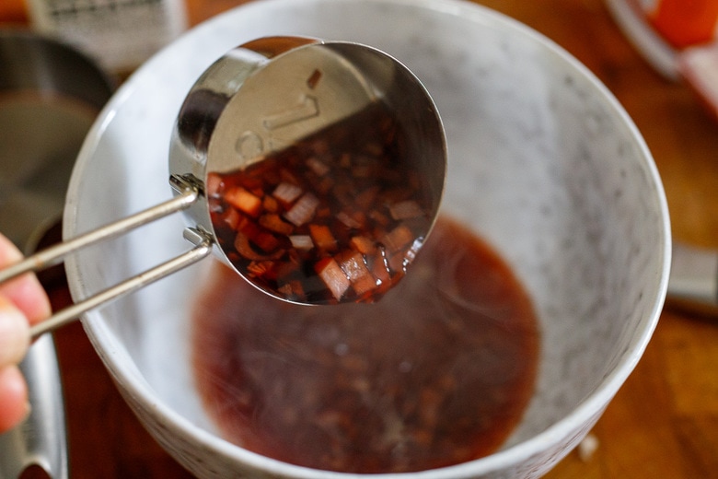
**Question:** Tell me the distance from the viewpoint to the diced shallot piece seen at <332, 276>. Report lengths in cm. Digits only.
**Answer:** 28.8

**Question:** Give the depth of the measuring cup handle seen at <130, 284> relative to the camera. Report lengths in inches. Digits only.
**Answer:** 9.6

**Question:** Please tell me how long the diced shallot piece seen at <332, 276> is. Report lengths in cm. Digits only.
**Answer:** 1.1

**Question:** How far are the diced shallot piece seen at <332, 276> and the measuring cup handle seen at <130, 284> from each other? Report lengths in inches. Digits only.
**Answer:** 2.4

